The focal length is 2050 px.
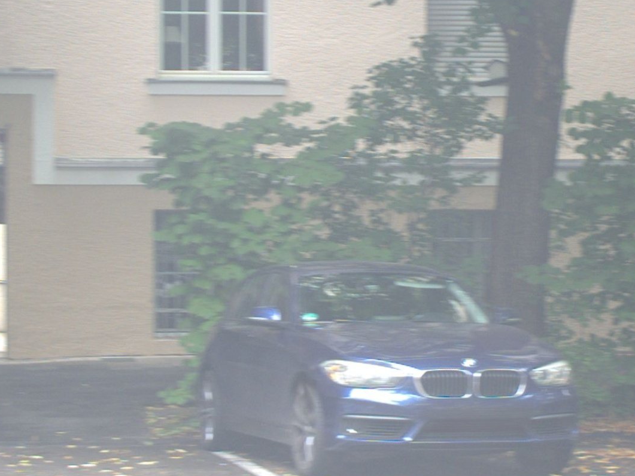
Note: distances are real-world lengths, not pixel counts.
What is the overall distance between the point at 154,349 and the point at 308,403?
1007 cm

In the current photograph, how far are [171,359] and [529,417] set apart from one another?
10655mm

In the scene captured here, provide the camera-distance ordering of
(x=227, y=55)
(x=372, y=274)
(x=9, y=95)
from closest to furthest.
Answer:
(x=372, y=274) < (x=9, y=95) < (x=227, y=55)

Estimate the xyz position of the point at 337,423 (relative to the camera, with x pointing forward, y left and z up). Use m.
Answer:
(12.63, -0.12, -1.14)

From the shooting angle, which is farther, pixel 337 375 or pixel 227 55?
pixel 227 55

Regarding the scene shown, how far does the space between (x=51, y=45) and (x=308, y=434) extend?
35.1 ft

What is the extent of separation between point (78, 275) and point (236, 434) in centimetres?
798

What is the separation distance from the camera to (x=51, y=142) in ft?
75.3

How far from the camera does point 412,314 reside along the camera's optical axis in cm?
1509

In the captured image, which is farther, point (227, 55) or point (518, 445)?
point (227, 55)

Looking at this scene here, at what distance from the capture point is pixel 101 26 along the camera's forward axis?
23160 millimetres

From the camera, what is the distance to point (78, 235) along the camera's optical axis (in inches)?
907

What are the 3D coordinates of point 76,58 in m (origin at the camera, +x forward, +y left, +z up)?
(23.11, 2.73, 2.02)

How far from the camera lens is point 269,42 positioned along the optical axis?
26.5m

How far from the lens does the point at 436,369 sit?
12.6m

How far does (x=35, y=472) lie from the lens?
45.1 feet

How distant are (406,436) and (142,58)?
11.5 metres

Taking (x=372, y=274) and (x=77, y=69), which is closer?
(x=372, y=274)

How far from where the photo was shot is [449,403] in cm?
1250

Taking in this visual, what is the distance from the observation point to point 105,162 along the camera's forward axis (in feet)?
75.9

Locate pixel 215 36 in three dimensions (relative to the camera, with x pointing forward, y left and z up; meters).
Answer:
(26.53, 1.33, 2.60)

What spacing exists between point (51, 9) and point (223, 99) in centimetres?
220

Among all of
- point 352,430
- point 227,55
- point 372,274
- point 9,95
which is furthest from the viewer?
point 227,55
